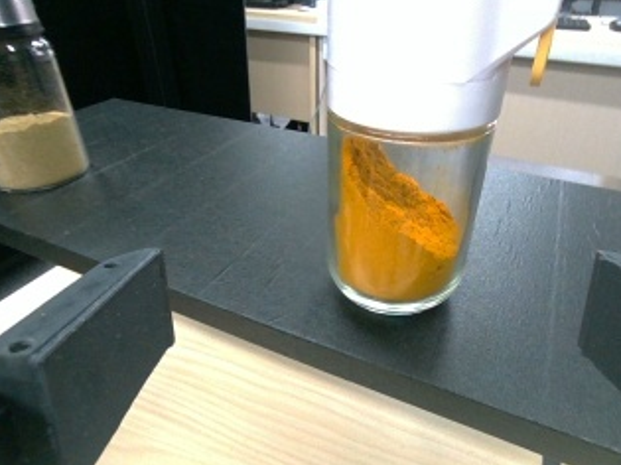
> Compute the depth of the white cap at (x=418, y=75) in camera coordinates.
about 13.2 centimeters
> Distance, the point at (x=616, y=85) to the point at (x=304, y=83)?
about 115.3 centimeters
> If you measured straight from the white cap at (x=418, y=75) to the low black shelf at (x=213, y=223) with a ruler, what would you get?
about 14.7 centimeters
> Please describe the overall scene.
Two glass jars of powder stand on a black surface above light-coloured wood, one holding orange powder beneath a white top and the other holding tan powder. Dark gripper fingers are visible at the left and right edges. Pale furniture and a dark panel appear in the background.
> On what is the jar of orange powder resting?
The jar of orange powder is resting on a black shelf.
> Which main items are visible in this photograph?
The main items in view are a glass jar of orange powder with a white top, a glass jar of tan powder, a black shelf, a light wooden surface and dark gripper fingers.
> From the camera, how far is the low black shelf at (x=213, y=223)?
about 24.2 centimeters
